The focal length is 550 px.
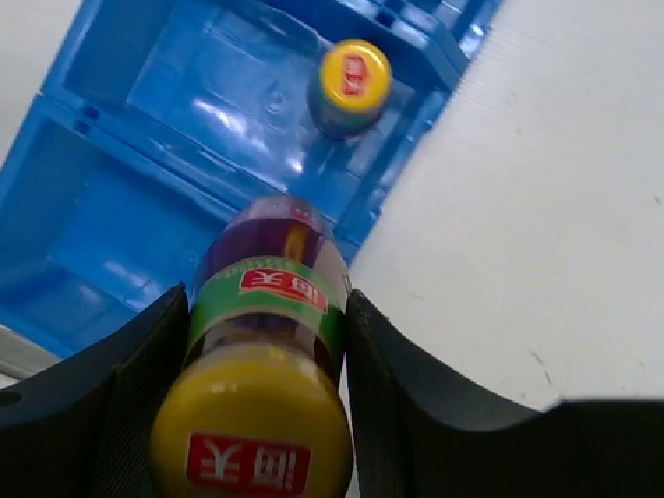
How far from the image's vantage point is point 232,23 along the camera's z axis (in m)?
0.435

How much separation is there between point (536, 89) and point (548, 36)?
0.042 metres

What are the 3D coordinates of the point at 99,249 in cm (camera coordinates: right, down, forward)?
(-20.2, 0.0, 46.1)

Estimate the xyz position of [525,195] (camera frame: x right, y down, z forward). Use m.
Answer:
(0.159, -0.044, 0.462)

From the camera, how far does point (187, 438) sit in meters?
0.085

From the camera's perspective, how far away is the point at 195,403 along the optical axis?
0.280ft

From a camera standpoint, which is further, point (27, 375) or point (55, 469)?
point (27, 375)

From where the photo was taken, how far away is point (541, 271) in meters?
0.472

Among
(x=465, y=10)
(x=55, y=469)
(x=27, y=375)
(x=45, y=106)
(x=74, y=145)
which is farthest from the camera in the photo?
(x=27, y=375)

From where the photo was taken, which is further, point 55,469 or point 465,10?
point 465,10

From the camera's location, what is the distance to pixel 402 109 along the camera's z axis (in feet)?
1.451

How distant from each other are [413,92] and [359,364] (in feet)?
1.189

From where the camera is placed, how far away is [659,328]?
0.481 m

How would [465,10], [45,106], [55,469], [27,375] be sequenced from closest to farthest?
[55,469] < [45,106] < [465,10] < [27,375]

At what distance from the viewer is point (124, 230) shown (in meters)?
0.459

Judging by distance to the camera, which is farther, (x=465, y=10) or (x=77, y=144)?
(x=465, y=10)

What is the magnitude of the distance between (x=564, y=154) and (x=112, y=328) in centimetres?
39.1

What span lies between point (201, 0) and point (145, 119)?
109 mm

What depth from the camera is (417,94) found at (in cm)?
42.8

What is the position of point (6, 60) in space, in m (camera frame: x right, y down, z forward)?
(-0.276, -0.160, 0.437)

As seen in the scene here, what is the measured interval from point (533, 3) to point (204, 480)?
45.9 cm

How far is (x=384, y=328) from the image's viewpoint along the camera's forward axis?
11.4cm

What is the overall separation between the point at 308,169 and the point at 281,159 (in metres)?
0.025
